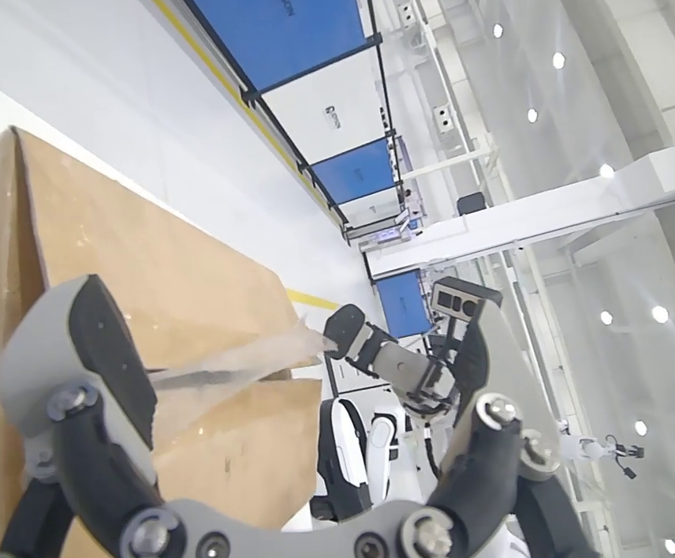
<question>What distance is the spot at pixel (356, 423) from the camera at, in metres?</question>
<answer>Approximately 2.298 metres.</answer>
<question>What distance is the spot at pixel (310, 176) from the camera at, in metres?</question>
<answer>Approximately 4.108 metres.</answer>
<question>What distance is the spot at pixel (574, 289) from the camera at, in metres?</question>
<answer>Approximately 5.923 metres.</answer>
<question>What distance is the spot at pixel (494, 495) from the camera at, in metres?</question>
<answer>Approximately 0.071 metres.</answer>
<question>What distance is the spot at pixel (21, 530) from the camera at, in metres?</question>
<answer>Approximately 0.064 metres.</answer>
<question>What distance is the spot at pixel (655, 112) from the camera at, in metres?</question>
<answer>Approximately 4.340 metres.</answer>
